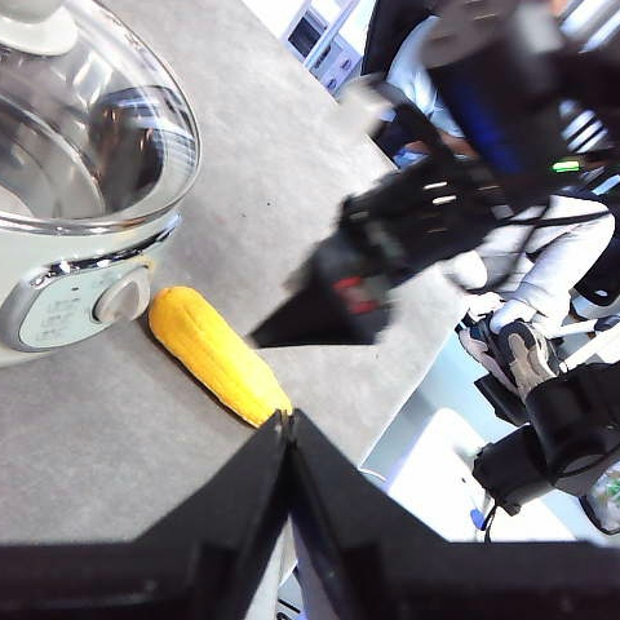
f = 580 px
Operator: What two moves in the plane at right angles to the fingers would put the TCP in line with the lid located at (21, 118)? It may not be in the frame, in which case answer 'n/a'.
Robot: Left: 18.1 centimeters / up: 5.3 centimeters
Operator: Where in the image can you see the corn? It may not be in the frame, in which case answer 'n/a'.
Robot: (215, 354)
